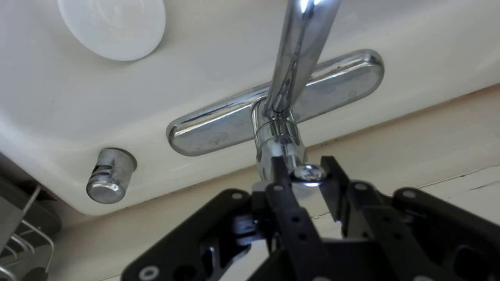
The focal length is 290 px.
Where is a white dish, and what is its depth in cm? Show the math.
Position in the image: (117, 26)
Edge pixels: (70, 30), (164, 30)
Span in the image = 164 - 70 = 94 px
Physical span ≈ 12.7 cm
Depth = focal length * physical span / span in the image = 290 * 12.7 / 94 = 39.2 cm
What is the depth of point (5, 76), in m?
0.33
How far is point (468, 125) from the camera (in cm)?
32.7
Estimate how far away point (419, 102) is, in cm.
33.8
